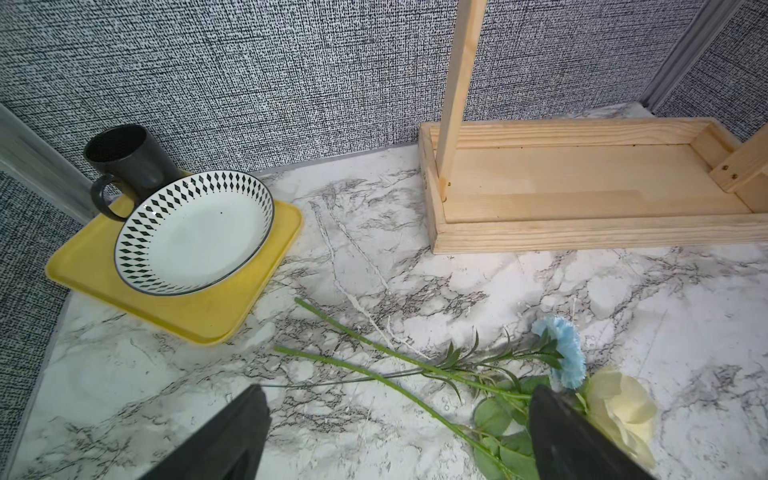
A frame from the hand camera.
Suppose the blue bloom and a cup placed at the exact middle of the image trade positions. Which way does the blue bloom travel, right or left?
left
Would a leftward sideways sweep of the gripper, in the camera's view, be the direction that could clip the blue bloom?
no
